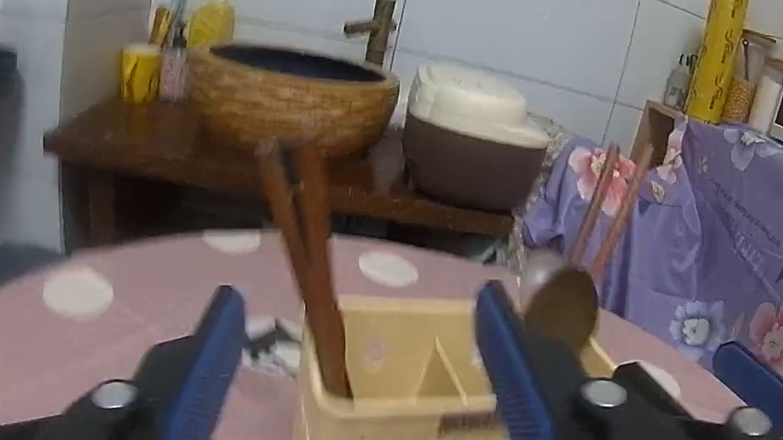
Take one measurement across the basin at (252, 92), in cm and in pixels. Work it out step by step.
Physical span ~ 34.9 cm
Edges: (190, 89), (393, 110)
Apparent span = sqrt((393 - 190)**2 + (110 - 89)**2) = 204 px
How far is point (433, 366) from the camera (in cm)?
25.2
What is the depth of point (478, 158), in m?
0.77
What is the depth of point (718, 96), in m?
1.02
